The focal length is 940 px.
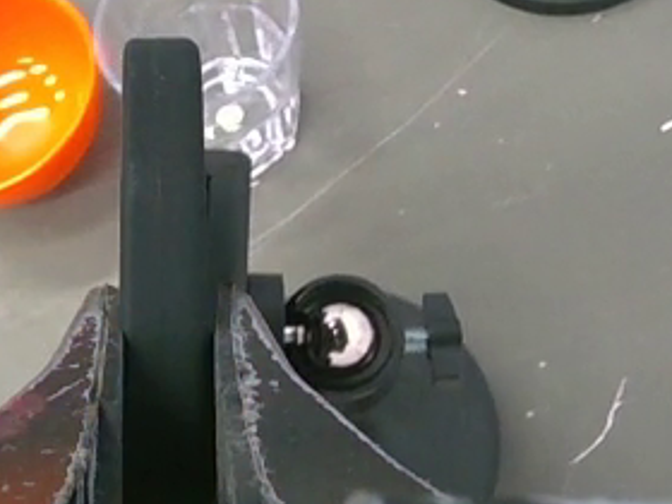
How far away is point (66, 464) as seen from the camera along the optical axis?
0.271 feet

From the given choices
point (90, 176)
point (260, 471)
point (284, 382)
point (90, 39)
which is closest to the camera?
point (260, 471)

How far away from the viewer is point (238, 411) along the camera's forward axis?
3.89 inches

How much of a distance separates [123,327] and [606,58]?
1.215ft

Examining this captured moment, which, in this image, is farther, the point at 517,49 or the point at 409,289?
the point at 517,49

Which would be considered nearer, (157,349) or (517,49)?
(157,349)

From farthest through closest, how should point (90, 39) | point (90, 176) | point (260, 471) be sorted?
1. point (90, 176)
2. point (90, 39)
3. point (260, 471)

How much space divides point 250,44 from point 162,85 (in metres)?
0.300

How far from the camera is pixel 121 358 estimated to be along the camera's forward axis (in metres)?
0.117

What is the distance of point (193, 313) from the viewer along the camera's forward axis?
0.412 ft

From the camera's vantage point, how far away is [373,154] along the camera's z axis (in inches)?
17.33

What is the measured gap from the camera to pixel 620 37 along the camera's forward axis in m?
0.451

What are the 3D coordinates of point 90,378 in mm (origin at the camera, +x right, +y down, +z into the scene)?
(-28, 14, 105)

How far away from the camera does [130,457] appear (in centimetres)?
12.2

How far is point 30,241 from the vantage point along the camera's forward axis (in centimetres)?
43.8

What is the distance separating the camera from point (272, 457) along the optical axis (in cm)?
8.7

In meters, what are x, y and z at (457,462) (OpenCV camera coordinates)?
(0.043, 0.076, 0.359)

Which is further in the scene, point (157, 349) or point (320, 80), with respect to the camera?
point (320, 80)

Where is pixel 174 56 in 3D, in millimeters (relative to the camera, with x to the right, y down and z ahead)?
(-25, -30, 140)

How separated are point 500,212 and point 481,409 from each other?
0.321ft

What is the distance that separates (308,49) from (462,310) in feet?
0.488

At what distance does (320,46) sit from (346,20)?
19mm

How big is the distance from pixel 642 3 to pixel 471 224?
5.40 inches
